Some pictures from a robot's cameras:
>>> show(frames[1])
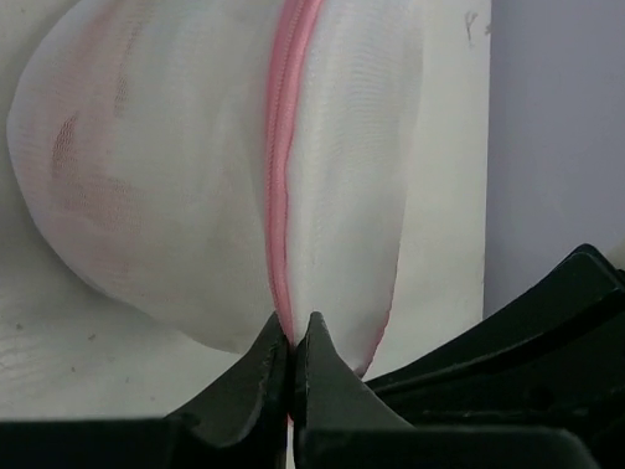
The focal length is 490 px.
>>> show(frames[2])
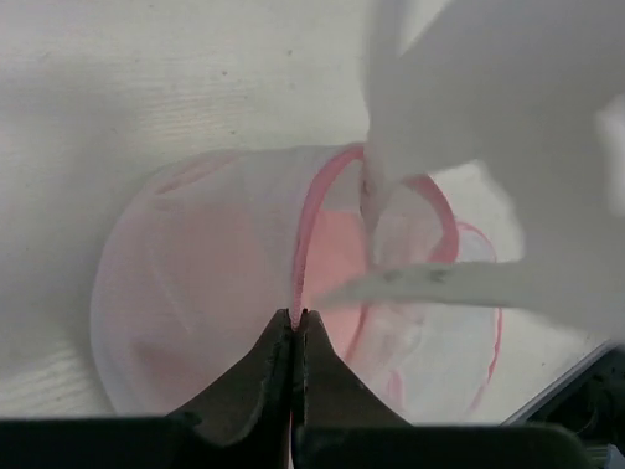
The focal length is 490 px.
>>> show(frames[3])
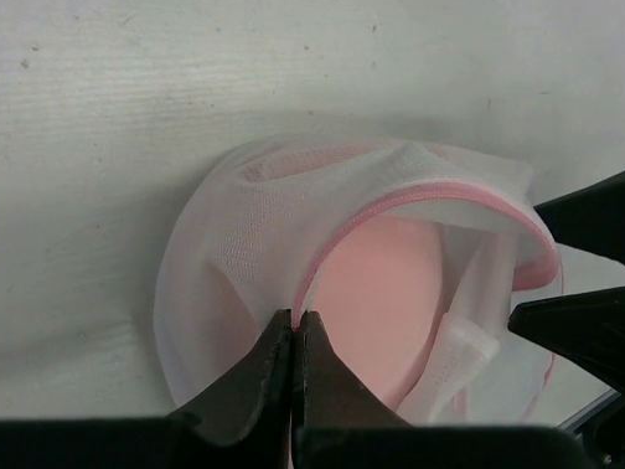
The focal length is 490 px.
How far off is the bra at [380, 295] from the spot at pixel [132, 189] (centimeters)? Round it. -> approximately 12 cm
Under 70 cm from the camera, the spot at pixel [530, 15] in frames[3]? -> yes
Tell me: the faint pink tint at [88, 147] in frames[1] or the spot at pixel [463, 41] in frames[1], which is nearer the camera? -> the faint pink tint at [88, 147] in frames[1]
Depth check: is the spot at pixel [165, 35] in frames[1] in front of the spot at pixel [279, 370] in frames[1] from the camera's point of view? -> no
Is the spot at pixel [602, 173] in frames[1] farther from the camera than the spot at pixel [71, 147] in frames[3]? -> yes
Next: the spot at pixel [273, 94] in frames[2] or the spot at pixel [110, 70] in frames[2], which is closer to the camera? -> the spot at pixel [110, 70] in frames[2]
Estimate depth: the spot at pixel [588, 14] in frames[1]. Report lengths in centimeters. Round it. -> approximately 64 cm
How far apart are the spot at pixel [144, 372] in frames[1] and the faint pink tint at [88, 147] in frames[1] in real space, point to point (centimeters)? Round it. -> approximately 13 cm
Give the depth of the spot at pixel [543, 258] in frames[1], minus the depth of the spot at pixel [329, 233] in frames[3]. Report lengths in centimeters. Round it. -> 57 cm
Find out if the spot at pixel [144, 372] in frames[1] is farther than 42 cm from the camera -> no
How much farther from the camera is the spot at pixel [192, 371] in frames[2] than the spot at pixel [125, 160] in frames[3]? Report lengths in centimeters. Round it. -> 4 cm
